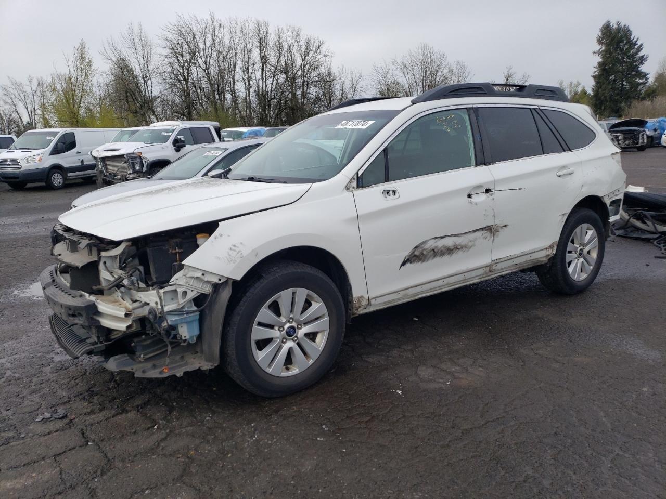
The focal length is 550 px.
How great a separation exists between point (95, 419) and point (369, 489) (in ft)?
5.90

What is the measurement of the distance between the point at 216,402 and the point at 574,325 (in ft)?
10.5

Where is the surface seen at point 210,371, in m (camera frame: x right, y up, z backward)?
(-0.91, -0.91, -4.07)

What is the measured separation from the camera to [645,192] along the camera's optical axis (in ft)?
27.1

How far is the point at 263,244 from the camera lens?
335 cm

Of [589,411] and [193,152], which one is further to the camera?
[193,152]

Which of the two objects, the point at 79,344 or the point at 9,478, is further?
the point at 79,344

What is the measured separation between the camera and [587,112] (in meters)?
5.67

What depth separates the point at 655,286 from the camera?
597 cm

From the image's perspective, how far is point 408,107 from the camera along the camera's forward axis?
14.1ft

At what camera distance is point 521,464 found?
2871mm

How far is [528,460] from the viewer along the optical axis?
290 cm

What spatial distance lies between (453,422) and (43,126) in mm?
41625

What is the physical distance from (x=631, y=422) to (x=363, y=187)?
2.23m

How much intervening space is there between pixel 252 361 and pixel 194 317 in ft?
1.53

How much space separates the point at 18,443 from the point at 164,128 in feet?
48.9

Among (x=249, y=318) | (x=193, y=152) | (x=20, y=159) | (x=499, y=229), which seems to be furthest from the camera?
(x=20, y=159)

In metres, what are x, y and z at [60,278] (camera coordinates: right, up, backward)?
(-1.88, -0.20, -3.76)

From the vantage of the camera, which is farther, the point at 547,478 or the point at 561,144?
the point at 561,144

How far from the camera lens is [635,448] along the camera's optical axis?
2.99 meters

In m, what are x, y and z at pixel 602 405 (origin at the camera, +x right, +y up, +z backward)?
(1.71, -0.99, -3.46)

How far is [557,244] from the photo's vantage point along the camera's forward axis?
17.0 ft

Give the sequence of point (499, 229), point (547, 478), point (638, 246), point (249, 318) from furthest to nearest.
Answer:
point (638, 246), point (499, 229), point (249, 318), point (547, 478)
